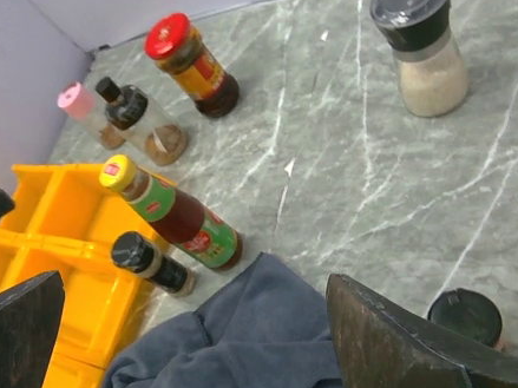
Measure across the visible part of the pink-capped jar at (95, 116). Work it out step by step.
True size ≈ 11.5 cm
Opposite edges: (65, 89), (123, 142)
Size in pixels = √((123 − 65)² + (142 − 89)²) = 79 px
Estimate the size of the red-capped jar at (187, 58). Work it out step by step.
True size ≈ 14.4 cm
Opposite edges: (156, 24), (233, 107)
Size in pixels = √((233 − 156)² + (107 − 24)²) = 113 px
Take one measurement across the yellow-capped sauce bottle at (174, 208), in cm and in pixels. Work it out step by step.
True size ≈ 4.5 cm
Opposite edges: (157, 231), (186, 194)
Size in pixels = √((186 − 157)² + (231 − 194)²) = 47 px
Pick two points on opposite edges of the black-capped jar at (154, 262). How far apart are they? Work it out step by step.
True size ≈ 3.4 cm
Opposite edges: (146, 279), (160, 251)
Size in pixels = √((160 − 146)² + (279 − 251)²) = 31 px
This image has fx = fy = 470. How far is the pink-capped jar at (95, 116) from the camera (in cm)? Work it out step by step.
Distance = focal length × true size ÷ size in pixels = 470 × 11.5 ÷ 79 = 68.4 cm
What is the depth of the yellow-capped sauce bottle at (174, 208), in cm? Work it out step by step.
Distance = focal length × true size ÷ size in pixels = 470 × 4.5 ÷ 47 = 45.0 cm
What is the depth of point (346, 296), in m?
0.13
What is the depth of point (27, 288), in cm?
12.6
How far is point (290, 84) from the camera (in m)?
0.59
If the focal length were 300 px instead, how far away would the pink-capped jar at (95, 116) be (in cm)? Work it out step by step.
Distance = focal length × true size ÷ size in pixels = 300 × 11.5 ÷ 79 = 43.7 cm
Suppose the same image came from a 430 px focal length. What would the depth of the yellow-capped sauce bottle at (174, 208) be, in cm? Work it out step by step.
Distance = focal length × true size ÷ size in pixels = 430 × 4.5 ÷ 47 = 41.2 cm
